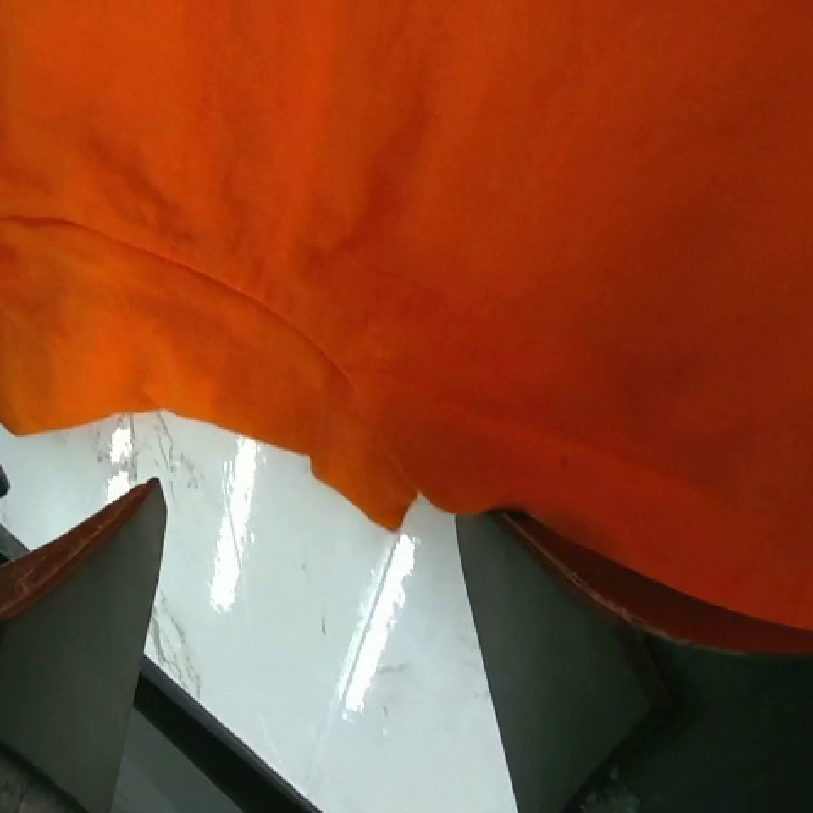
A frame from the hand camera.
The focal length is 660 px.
### What forward advance puts the fingertips level with the orange cloth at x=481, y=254?
23 millimeters

### Should you shift left or right to be lined up with the orange cloth?
right

